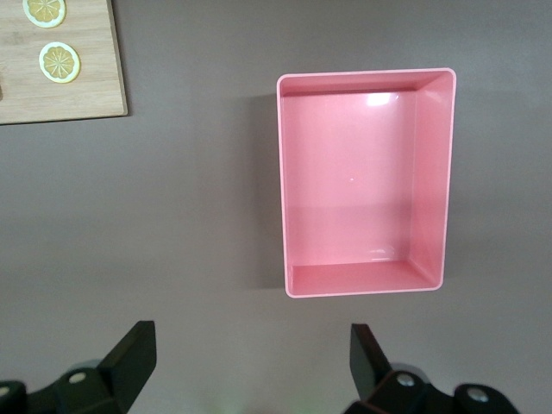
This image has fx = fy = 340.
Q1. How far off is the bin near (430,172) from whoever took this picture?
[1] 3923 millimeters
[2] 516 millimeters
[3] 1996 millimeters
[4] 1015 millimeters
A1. [2]

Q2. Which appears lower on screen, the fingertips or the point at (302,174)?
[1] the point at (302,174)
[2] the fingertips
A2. [2]

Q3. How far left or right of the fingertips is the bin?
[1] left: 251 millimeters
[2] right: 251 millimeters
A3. [2]

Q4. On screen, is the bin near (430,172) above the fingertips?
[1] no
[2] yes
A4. [2]

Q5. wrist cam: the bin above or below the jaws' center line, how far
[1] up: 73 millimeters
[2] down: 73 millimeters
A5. [1]

